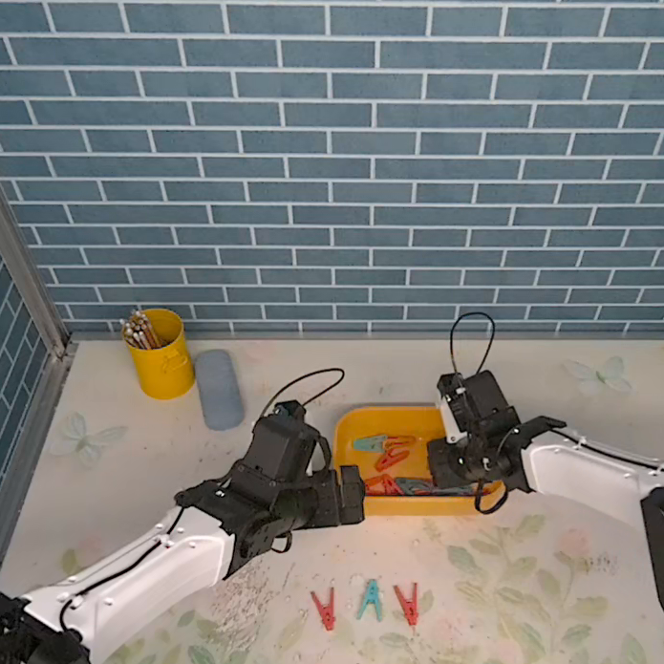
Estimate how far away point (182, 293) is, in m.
1.198
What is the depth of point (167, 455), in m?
1.083
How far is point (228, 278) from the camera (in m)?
1.176
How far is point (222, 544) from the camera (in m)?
0.594
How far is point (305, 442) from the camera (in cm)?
69.8
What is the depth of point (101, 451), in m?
1.076
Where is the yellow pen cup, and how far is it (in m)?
(165, 370), 1.077 m
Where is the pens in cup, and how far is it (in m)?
(137, 331), 1.000 m
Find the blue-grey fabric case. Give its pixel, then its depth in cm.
(220, 395), 112.0 cm
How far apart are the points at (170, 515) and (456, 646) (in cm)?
45.5
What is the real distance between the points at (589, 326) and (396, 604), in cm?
64.1
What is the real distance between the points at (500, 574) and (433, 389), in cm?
33.9
